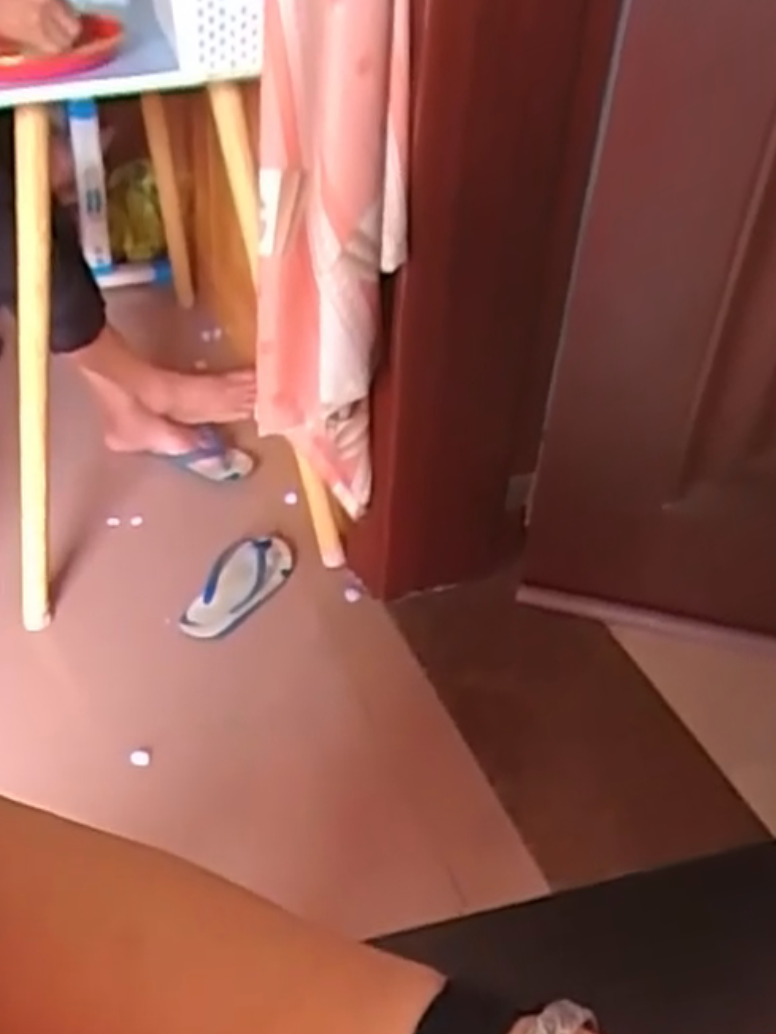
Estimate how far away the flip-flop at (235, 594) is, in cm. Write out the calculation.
Endpoints: (183, 634), (285, 539)
Real size ≈ 20.9 cm
Apparent size = sqrt((285 - 183)^2 + (634 - 539)^2) = 139 px
Focal length ≈ 1080 px
Depth = focal length * real size / apparent size = 1080 * 20.9 / 139 = 162.4 cm
